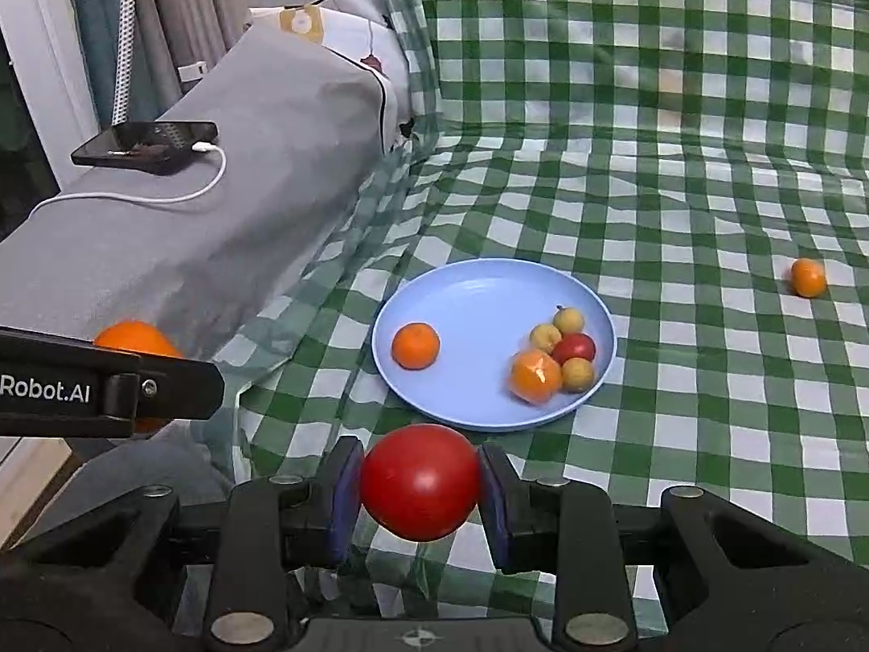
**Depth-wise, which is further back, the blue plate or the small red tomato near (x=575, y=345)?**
the blue plate

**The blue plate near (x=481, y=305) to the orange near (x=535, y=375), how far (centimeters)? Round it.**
12 cm

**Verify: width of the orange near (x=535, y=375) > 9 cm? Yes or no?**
no

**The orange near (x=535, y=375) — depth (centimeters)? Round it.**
43 cm

